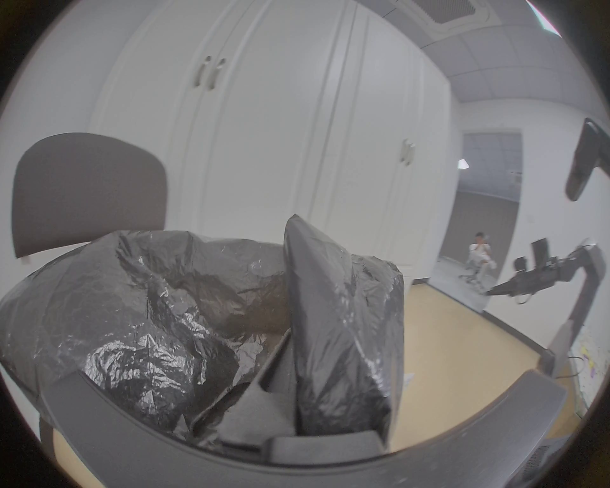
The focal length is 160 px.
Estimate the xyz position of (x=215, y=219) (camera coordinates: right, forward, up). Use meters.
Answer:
(-0.257, 0.439, 0.073)

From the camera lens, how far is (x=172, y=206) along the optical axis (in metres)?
0.380

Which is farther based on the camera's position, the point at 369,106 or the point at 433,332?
the point at 433,332

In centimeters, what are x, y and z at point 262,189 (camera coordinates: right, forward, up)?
(-12.2, 46.1, 16.1)

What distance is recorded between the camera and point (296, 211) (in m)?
0.520

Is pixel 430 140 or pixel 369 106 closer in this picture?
pixel 369 106

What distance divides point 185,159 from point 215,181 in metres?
0.107

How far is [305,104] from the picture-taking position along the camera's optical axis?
412mm

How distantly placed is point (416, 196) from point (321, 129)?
0.587m

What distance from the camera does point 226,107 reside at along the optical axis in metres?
0.345

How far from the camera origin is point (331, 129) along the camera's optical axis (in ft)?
1.533

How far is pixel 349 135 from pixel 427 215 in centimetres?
65.9

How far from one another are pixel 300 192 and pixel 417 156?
2.060ft

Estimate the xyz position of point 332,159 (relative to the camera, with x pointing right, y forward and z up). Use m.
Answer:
(0.095, 0.506, 0.283)

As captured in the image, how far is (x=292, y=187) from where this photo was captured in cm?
49.1

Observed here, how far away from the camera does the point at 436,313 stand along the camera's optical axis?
53.63 inches

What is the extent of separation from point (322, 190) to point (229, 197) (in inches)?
11.53

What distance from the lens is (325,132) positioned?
46.6 cm

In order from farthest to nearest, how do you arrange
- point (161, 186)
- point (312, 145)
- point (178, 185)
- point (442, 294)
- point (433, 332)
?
point (442, 294) → point (433, 332) → point (312, 145) → point (178, 185) → point (161, 186)

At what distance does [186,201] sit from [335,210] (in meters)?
0.475

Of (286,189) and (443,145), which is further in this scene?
(443,145)

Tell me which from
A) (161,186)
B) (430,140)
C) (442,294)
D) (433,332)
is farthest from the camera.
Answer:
(442,294)

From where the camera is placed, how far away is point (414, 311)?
1.342m
